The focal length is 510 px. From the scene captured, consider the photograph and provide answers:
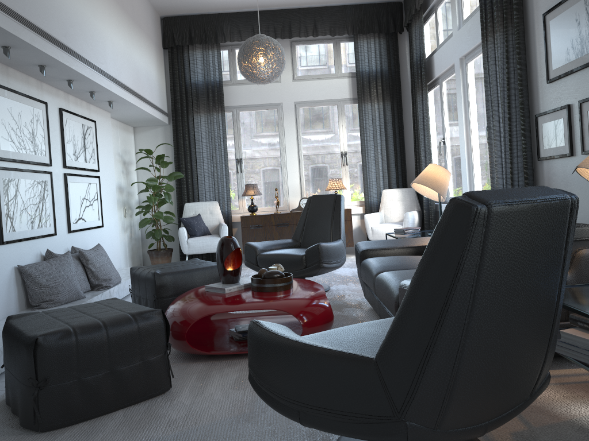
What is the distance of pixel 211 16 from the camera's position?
6.69 meters

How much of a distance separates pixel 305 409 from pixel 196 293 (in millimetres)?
1735

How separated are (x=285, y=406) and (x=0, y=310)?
2.70 metres

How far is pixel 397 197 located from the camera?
259 inches

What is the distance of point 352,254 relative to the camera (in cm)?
667

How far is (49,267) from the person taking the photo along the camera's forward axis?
3710 millimetres

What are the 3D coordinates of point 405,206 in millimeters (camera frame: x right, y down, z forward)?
(1415, 81, 6516)

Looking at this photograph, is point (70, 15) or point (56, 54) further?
point (70, 15)

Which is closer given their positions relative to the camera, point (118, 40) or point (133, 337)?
point (133, 337)

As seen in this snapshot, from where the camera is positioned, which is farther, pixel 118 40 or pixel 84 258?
pixel 118 40

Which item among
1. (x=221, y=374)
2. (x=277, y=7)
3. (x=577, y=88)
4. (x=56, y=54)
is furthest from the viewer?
(x=277, y=7)

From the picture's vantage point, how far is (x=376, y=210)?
6782 millimetres

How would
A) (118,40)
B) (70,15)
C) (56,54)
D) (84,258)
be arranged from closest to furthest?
1. (56,54)
2. (70,15)
3. (84,258)
4. (118,40)

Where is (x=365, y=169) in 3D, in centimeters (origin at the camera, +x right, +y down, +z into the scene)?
(94, -41, 675)

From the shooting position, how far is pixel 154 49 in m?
6.32

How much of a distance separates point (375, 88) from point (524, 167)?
3398 mm

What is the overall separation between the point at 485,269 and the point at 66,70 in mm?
3658

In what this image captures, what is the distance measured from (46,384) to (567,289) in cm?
201

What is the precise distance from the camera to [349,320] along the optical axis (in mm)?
3265

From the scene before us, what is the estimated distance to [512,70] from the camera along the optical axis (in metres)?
3.75

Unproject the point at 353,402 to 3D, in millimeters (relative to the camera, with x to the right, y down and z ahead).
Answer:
(144, 498, 1249)

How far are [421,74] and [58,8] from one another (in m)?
4.09

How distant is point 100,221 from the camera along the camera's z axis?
5.15 metres
